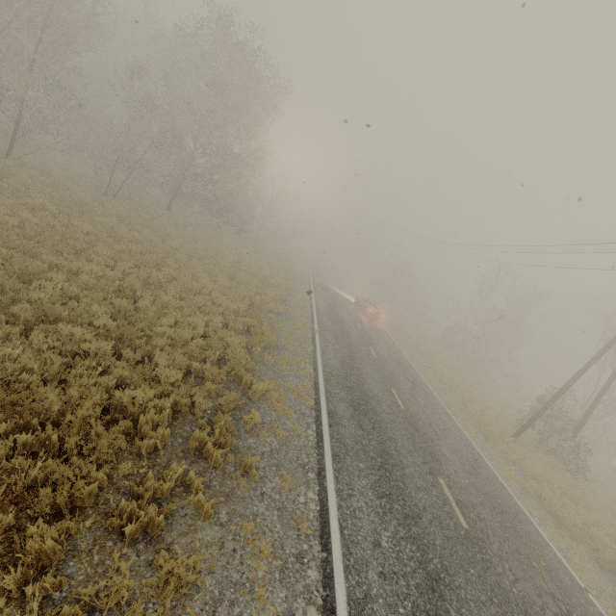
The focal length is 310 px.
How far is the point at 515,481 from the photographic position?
11867 millimetres

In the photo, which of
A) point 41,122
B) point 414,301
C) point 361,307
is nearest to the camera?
point 41,122

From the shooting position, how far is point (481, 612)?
17.8ft

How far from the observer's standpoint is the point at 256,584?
435 centimetres

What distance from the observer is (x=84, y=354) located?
7.02 m

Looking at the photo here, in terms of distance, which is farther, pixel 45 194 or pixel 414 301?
pixel 414 301

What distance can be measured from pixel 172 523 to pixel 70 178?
24.8 m

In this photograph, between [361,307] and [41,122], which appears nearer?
[41,122]

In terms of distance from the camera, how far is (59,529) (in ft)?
12.2

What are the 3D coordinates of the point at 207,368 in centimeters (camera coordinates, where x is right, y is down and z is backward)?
(-264, 158, -807)

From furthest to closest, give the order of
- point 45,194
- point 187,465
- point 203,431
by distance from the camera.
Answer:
point 45,194, point 203,431, point 187,465

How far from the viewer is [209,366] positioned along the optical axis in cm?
820

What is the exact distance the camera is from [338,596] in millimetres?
4598

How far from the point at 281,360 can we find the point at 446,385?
13.7 m

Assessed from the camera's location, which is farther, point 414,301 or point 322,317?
point 414,301

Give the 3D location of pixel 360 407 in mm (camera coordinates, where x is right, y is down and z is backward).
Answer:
(1787, 3394, -10492)

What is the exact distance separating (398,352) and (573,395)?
12.3 metres

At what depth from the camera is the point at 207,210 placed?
1122 inches

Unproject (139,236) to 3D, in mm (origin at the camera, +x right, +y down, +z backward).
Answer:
(-8595, -3649, -15672)

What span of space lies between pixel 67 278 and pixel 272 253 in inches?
978

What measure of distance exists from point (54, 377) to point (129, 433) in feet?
5.93
